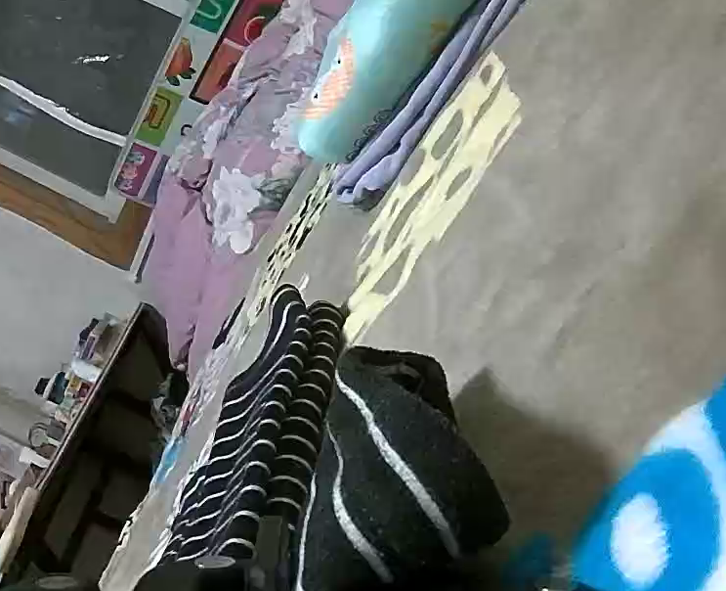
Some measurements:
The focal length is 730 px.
> How far off is the spot at pixel (184, 349) from whoever took this picture? No need to be exact. Spell it out.
six feet
> In this picture, how far from the camera is the spot at pixel (17, 164)? No need to be exact. Spell it out.
seven feet
> How far back from the lens is the spot at pixel (37, 266)? No need to be exact. Spell it out.
seven feet
> Could you estimate how far the spot at pixel (211, 196) is from the camera? No need to be exact. Spell it out.
five feet
> The spot at pixel (499, 242) vs the spot at pixel (704, 431): is the first one farther from the camera?
yep
> distance the spot at pixel (37, 266) and the spot at pixel (704, 431)
No need to be exact. Spell it out.
seven feet
